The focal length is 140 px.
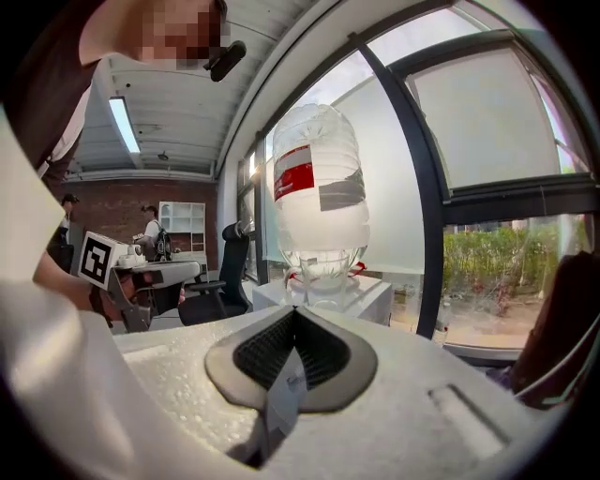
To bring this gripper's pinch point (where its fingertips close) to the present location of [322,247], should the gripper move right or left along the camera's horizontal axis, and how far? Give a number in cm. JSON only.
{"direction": "right", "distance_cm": 5.2}

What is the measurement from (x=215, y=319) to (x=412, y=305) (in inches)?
50.51

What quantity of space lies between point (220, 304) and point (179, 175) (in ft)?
10.376

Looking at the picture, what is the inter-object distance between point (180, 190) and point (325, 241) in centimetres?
376.3

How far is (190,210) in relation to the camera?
2.679m

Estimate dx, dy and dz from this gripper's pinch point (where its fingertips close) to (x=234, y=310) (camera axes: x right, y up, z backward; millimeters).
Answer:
(-478, -510, -856)

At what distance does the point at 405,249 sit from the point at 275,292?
64.2 cm

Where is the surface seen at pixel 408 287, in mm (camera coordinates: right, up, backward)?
(619, -282, -657)

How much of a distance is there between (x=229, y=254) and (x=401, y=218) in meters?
1.358

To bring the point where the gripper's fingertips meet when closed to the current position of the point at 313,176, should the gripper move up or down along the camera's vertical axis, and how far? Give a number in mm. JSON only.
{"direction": "up", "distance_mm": 173}

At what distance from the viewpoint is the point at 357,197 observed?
28.4 centimetres

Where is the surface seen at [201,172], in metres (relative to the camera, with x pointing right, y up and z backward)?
(-2.353, 1.585, -2.865)

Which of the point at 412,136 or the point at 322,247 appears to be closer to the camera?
the point at 322,247

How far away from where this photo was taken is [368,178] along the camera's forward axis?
717 mm

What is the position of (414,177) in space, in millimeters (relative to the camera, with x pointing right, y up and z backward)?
(553, 284, -532)

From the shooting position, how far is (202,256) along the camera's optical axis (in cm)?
286.0

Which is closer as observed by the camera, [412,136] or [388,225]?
[412,136]

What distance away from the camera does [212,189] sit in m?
3.056

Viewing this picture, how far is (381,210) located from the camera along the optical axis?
0.683 meters

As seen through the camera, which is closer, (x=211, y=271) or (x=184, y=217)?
(x=184, y=217)

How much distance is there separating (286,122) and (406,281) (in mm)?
904

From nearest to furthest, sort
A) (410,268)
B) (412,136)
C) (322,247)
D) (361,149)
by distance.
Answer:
(322,247)
(412,136)
(410,268)
(361,149)

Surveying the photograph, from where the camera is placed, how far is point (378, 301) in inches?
10.59

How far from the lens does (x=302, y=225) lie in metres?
0.274

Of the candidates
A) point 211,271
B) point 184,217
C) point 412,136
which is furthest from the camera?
point 211,271

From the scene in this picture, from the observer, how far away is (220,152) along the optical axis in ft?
7.346

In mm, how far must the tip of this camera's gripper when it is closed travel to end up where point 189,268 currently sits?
175
